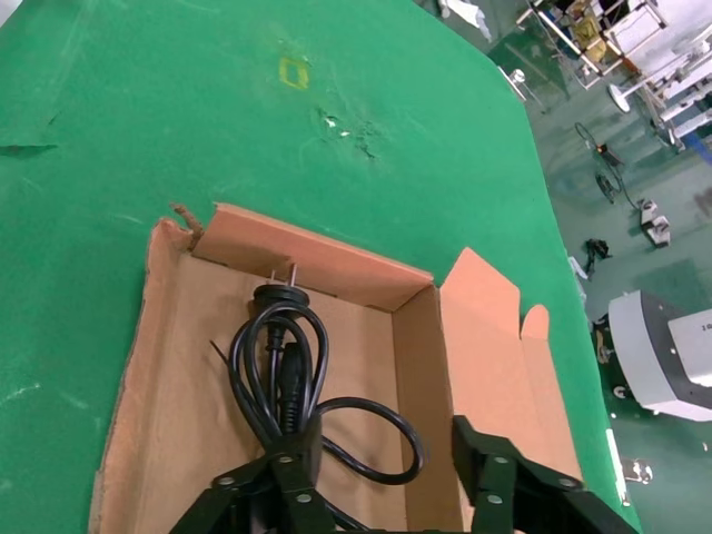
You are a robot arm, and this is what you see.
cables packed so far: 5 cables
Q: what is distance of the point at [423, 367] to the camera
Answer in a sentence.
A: The distance between the lens and the point at [423, 367] is 332 millimeters.
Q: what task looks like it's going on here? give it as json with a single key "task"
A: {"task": "handling a coiled power cable in a cardboard box"}
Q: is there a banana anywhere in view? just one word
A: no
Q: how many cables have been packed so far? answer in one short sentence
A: 5 cables have been packed so far.
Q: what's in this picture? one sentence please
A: a black gripper is reaching into an open cardboard box with a coiled black power cable in it, on a green surface with a cluttered floor off to the side.
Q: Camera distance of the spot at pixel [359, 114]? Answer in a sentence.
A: The z-distance from the camera to the spot at pixel [359, 114] is 472 millimeters.
